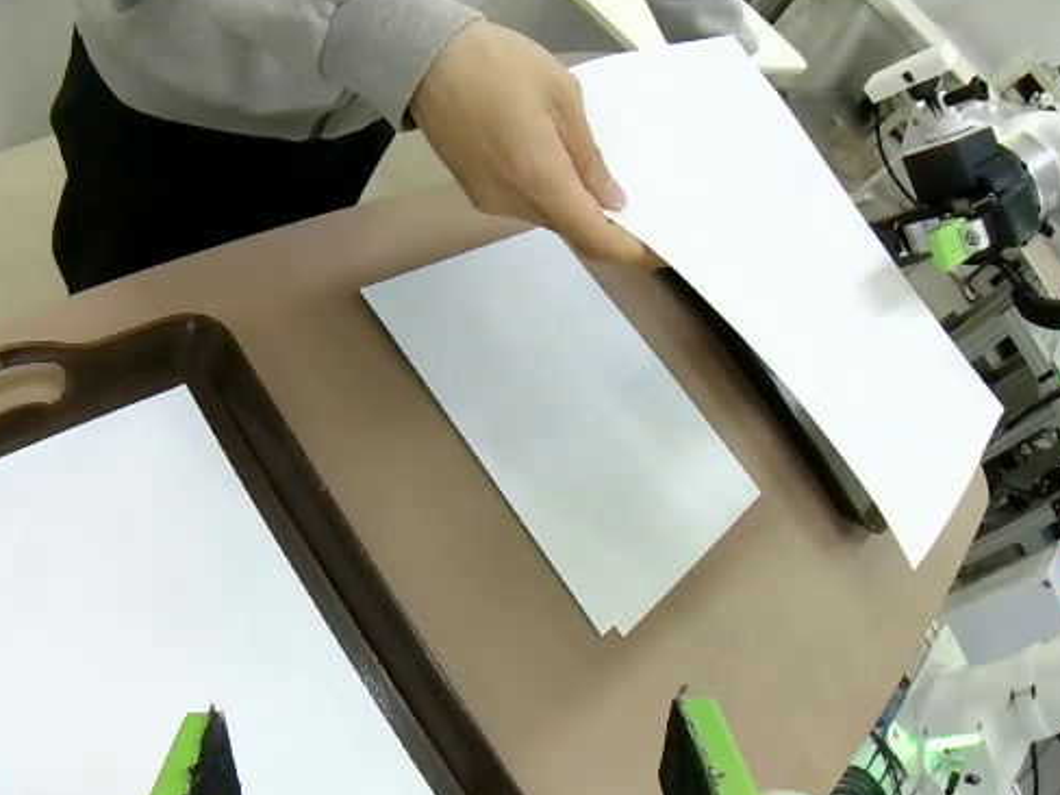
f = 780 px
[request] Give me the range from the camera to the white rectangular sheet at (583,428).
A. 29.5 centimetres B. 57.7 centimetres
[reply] B
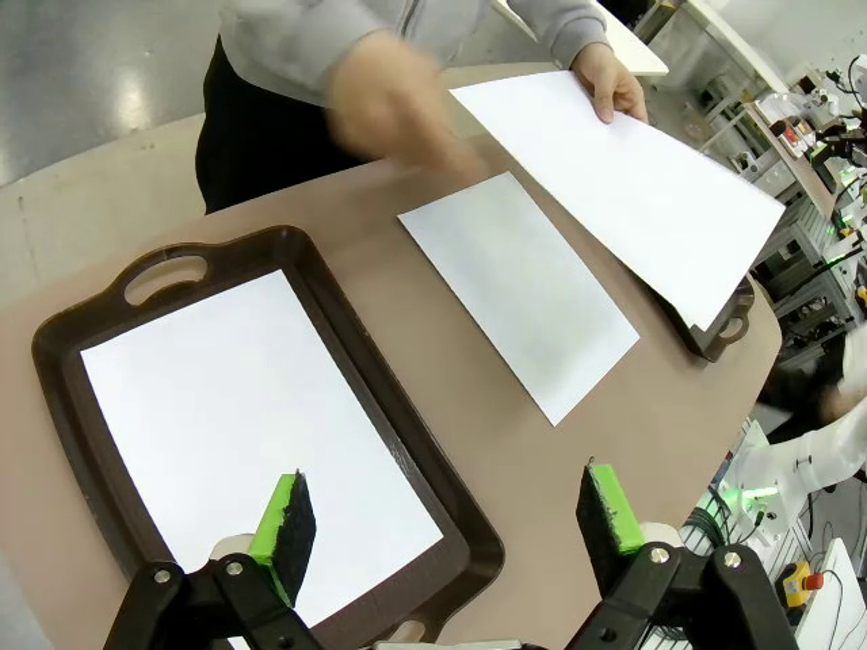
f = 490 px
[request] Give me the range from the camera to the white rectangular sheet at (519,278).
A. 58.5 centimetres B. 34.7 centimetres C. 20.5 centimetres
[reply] A
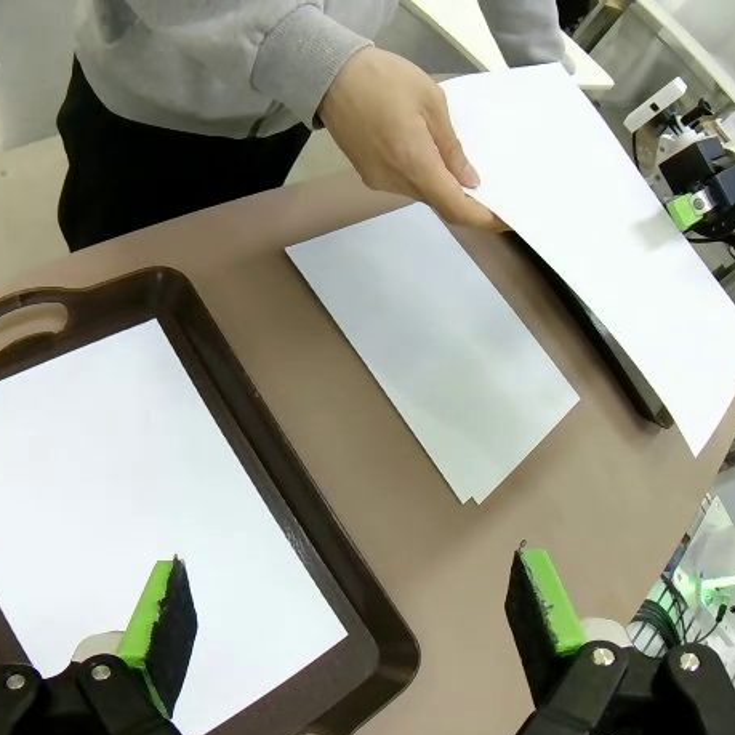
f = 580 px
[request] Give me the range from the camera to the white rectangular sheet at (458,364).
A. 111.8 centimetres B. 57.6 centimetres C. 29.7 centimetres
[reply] B
